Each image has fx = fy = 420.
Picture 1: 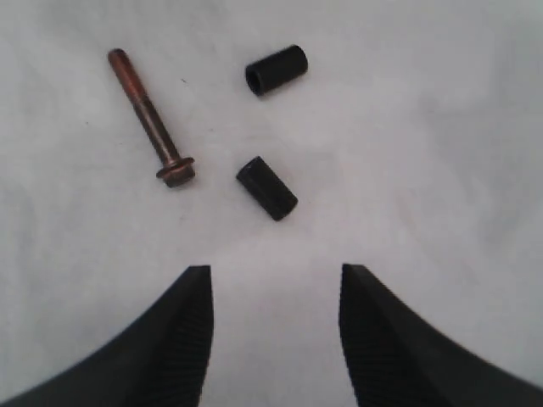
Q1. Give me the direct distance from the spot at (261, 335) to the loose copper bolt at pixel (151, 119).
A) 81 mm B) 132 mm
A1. B

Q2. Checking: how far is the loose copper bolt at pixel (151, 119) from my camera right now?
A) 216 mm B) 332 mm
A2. A

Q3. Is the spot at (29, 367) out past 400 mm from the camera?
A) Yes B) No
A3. B

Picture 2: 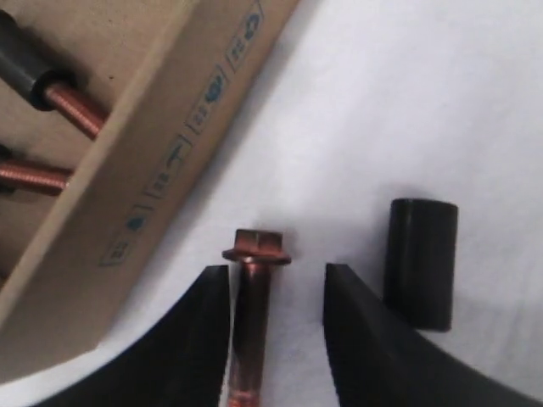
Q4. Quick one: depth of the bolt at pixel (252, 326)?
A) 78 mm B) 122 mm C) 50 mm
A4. B

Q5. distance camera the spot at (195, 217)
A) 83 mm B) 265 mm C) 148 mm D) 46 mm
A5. C

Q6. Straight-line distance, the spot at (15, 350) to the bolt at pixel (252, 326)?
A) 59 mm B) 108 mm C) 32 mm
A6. A

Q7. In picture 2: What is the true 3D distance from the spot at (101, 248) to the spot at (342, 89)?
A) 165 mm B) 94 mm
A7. B

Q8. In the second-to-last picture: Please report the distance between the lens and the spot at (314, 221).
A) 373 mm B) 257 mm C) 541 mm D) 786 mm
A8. B

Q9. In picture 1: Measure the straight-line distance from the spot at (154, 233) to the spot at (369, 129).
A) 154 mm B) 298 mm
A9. A

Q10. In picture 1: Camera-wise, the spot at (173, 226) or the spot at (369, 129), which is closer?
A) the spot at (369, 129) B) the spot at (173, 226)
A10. B

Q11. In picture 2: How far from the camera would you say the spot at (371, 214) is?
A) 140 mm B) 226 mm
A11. A

